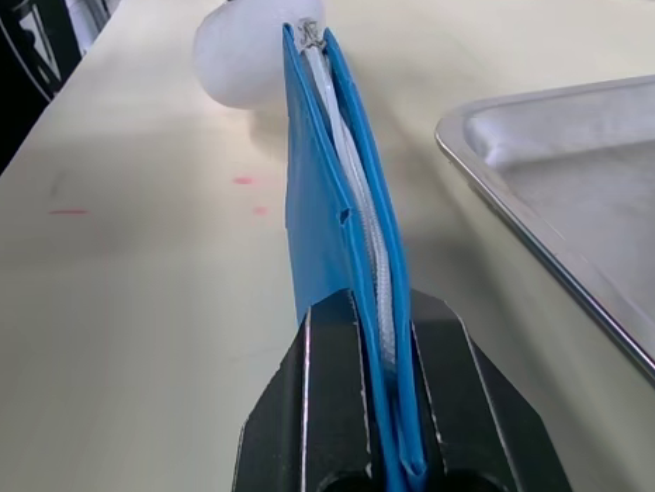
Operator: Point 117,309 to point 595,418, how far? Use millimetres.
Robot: 155
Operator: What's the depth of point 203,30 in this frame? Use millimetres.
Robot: 275
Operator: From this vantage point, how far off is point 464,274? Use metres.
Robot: 0.201
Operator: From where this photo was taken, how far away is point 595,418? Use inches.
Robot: 5.8
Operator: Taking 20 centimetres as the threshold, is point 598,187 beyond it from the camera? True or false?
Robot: True
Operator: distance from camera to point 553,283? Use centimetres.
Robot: 19.7
